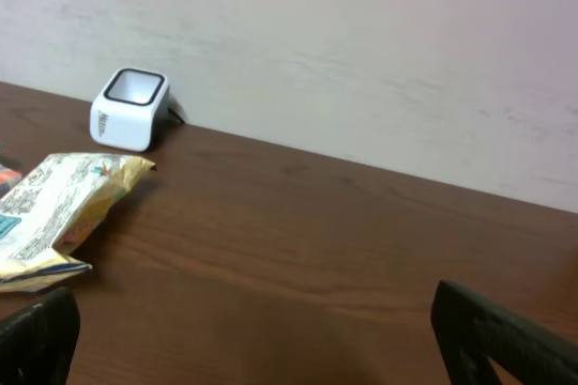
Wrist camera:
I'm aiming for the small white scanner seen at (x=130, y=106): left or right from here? Left.
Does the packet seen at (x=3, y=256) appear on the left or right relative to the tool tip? Left.
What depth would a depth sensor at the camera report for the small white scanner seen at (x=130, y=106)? Around 0.483 m.
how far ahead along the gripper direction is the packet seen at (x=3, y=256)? Around 0.131 m.
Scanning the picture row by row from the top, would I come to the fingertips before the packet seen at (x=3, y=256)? No.
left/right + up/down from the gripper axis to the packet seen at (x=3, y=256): 0.176 m to the left and 0.073 m down.
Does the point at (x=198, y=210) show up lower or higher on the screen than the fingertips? Higher.
